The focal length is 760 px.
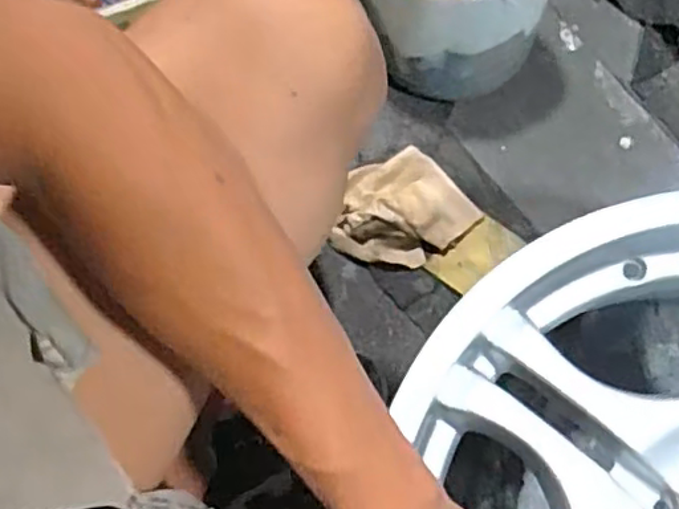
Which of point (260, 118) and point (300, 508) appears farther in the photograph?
point (300, 508)

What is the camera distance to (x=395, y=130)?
727 millimetres

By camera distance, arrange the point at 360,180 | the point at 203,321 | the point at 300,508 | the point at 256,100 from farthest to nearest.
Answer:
the point at 360,180
the point at 300,508
the point at 256,100
the point at 203,321

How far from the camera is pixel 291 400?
30.8 cm

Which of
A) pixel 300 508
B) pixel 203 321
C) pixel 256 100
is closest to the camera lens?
pixel 203 321

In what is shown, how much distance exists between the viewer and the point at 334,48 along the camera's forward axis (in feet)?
1.074

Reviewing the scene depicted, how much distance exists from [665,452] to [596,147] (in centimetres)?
36.1

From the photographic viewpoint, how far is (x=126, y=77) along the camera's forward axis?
0.272 meters

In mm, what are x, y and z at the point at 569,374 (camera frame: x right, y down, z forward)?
(146, 76, 466)

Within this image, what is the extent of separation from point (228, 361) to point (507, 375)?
238mm

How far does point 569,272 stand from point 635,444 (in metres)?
0.114

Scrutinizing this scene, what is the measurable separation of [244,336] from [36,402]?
0.387 ft

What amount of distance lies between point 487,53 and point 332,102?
1.198ft

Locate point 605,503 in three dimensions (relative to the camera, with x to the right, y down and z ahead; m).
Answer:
(0.159, 0.148, 0.435)

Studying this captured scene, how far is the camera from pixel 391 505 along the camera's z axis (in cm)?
33.6

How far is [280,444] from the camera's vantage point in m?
0.318

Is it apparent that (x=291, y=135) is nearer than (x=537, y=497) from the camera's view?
Yes

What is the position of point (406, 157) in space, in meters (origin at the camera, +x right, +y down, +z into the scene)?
(0.063, -0.088, 0.691)

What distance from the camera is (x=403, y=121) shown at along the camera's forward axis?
0.730 metres

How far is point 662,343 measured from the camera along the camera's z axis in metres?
0.636

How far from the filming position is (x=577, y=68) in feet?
2.417
